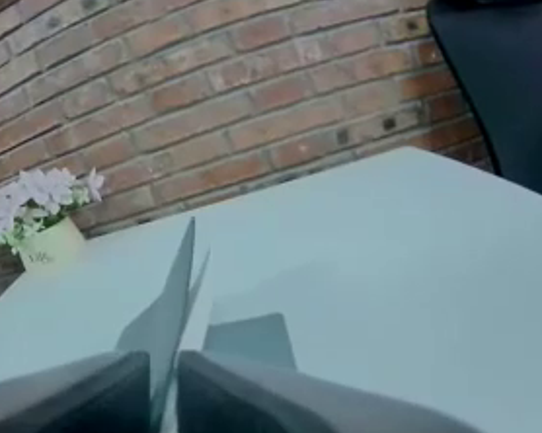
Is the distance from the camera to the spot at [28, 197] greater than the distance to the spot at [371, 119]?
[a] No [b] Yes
a
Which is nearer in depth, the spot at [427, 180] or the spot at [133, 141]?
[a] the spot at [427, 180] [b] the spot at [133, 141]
a
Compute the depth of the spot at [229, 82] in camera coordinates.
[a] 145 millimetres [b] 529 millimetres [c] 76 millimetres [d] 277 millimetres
b
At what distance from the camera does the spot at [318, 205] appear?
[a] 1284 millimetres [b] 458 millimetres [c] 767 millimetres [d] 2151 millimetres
b
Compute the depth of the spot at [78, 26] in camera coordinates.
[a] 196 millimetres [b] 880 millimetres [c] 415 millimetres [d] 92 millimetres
c
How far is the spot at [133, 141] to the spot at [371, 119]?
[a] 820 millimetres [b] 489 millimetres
b
